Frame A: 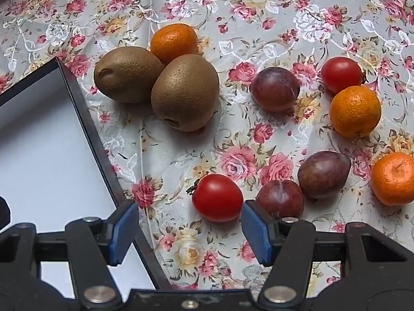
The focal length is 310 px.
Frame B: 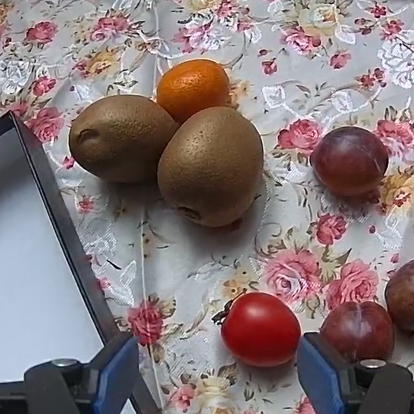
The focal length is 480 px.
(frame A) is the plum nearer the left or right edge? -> right
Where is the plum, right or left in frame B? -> right
